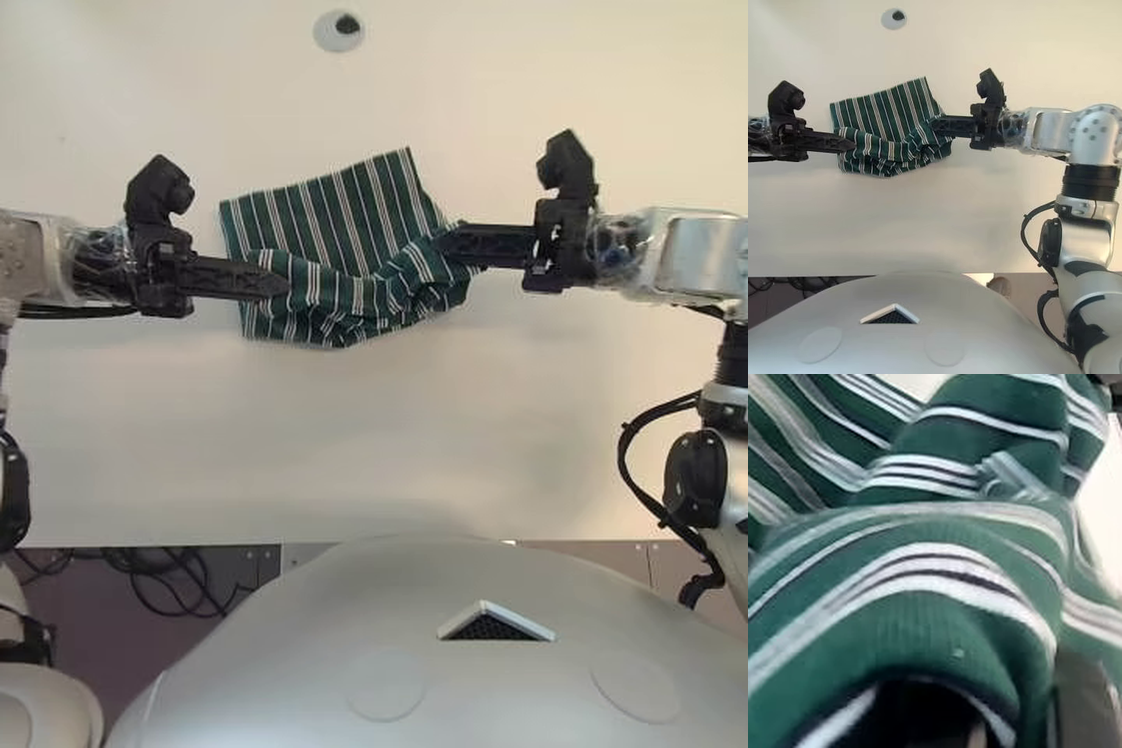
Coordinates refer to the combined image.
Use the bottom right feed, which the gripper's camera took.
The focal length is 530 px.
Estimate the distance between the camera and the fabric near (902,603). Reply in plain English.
Roughly 72 mm.
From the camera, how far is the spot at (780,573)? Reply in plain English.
Close to 110 mm.
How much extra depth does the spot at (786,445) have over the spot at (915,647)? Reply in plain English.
My estimate is 149 mm.
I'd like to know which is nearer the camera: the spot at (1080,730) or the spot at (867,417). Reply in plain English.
I'd say the spot at (1080,730).
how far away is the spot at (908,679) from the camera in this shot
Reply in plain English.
Maybe 67 mm.
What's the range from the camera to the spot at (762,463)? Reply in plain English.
Estimated at 204 mm.
